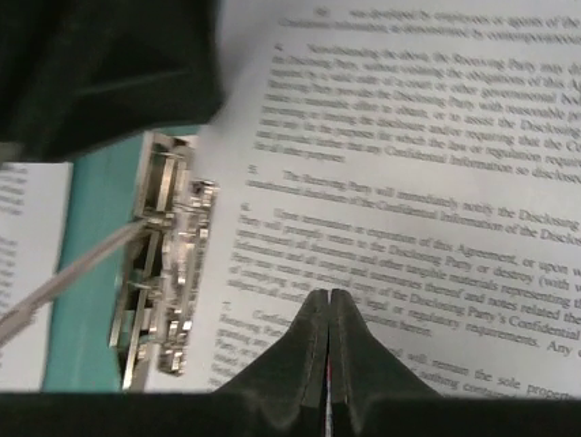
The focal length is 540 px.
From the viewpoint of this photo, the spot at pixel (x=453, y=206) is 158mm away.
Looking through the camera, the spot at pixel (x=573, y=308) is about 142mm away.
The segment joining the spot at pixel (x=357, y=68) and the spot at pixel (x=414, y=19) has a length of 23mm.
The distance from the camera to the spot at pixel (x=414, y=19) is 167mm.
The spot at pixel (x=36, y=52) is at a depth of 107mm.
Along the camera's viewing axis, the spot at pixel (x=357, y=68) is 174mm out.
